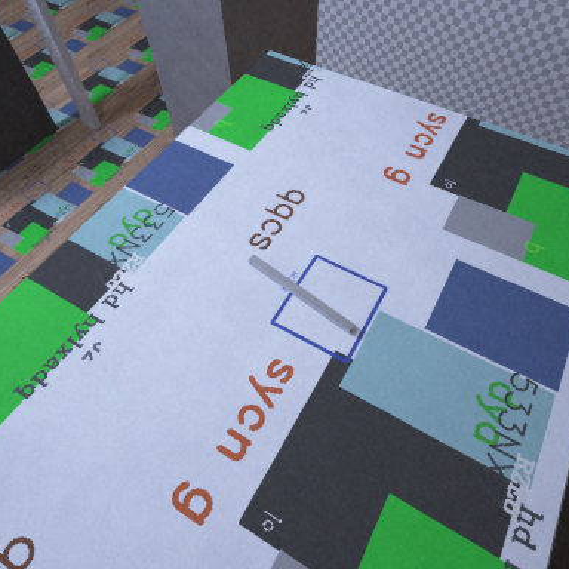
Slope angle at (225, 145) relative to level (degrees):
0
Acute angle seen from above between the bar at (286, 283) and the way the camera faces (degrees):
48
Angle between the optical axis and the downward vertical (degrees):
32
